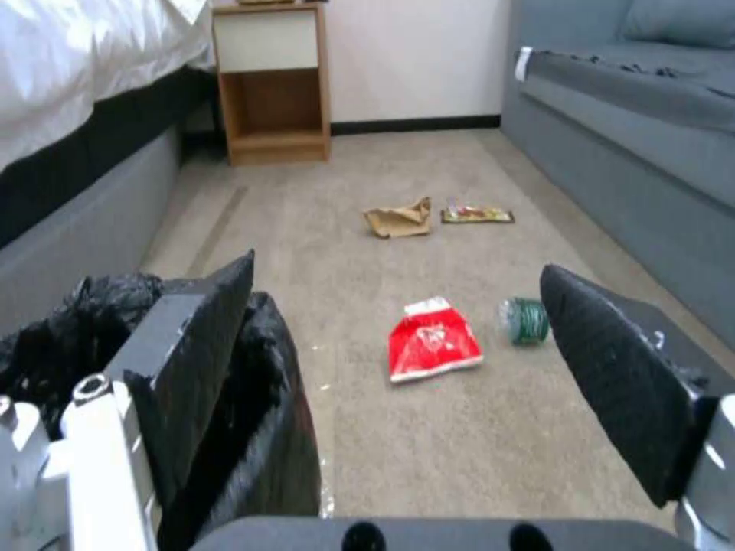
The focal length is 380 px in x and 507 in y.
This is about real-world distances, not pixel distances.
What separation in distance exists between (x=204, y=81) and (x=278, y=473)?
158.0 cm

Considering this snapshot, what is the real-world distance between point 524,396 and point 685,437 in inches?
23.10

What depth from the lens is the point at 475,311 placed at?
78.8 centimetres

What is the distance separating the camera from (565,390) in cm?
62.3

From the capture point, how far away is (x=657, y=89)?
81.1cm

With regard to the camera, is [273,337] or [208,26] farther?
[208,26]

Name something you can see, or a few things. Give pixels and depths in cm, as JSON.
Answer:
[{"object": "black bag", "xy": [267, 429], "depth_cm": 21.7}]

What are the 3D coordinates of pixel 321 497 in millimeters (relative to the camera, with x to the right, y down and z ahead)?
(-60, 224, 502)

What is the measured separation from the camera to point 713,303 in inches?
27.63

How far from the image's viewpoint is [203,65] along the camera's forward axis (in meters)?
1.397

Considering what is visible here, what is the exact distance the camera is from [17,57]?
1.904ft

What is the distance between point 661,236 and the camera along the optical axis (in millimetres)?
810

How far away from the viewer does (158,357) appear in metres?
0.086

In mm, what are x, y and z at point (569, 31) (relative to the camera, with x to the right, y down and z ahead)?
(820, -741, 1505)

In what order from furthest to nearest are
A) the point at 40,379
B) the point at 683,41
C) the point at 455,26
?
the point at 455,26
the point at 683,41
the point at 40,379

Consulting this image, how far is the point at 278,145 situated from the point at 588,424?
4.310 feet

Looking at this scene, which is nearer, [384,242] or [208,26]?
[384,242]

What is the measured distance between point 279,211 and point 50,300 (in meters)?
0.631
